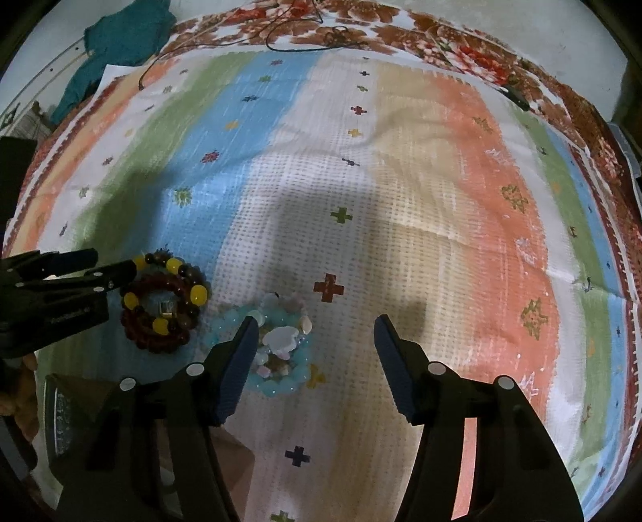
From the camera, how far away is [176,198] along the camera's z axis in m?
0.196

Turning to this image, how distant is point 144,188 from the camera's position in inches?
7.98

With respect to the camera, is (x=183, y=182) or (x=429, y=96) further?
(x=429, y=96)

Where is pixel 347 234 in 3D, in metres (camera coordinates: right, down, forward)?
(0.020, -0.021, 0.180)

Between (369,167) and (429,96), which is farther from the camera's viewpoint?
(429,96)

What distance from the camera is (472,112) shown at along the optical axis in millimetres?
277

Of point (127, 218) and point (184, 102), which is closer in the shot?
point (127, 218)

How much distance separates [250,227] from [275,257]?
0.033 metres

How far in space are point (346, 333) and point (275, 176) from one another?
0.458 feet

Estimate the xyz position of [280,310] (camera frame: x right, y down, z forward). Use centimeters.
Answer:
(-2.5, 3.0, 15.3)

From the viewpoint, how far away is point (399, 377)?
3.20 inches

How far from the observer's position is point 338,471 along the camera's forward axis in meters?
0.116

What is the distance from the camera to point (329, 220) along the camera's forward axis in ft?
0.605

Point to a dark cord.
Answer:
[294, 51]

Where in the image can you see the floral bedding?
(461, 43)

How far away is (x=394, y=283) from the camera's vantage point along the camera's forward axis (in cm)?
16.7

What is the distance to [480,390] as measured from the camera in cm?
6.6

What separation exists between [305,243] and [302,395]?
0.342 ft

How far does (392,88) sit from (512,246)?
26.9 centimetres
